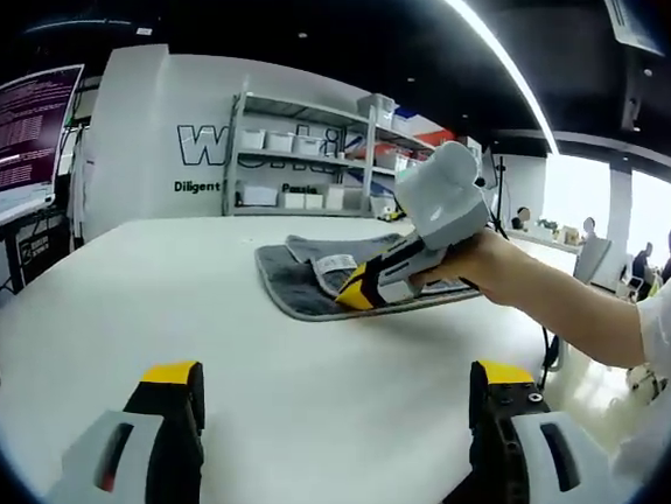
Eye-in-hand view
Operator: Checking: how far is the spot at (426, 341) from my camera right now? Give it in millimetres.
Robot: 216
Operator: Could you estimate how far the spot at (342, 270) is from the camera? Give it in millimetres.
Robot: 332
Operator: Is the gap between the camera and the spot at (298, 222) smaller than 3000 mm? (yes/no)
Robot: Yes
Operator: What's the camera depth reading for the spot at (353, 359)? Give it in millimetres.
Robot: 185
Operator: If you stretched a string from the spot at (426, 341) straight to the spot at (342, 270), how long would it be? Give it in millimetres.
Robot: 153
